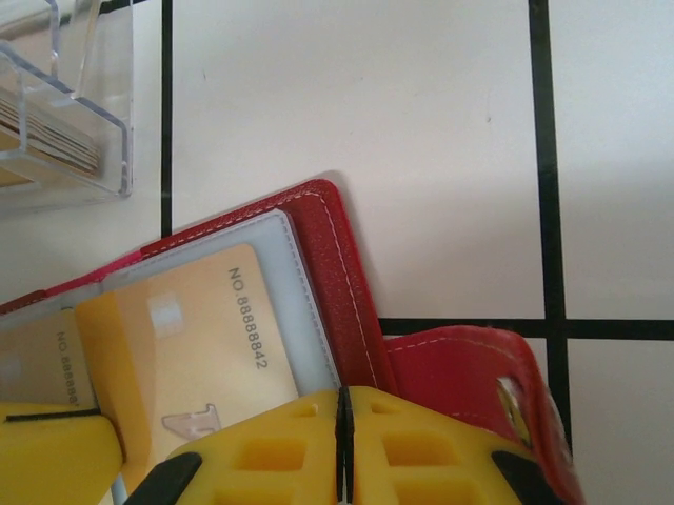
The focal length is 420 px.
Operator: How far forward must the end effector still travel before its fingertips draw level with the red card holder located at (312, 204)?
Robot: 2.8 centimeters.
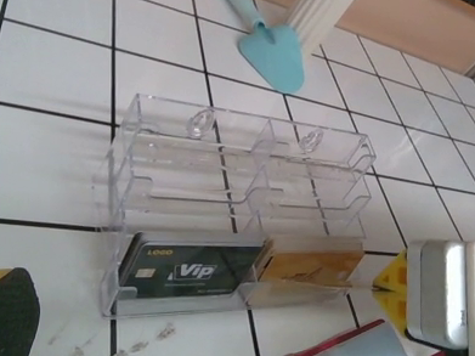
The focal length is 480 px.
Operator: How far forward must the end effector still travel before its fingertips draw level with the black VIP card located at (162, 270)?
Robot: 15.5 centimeters.
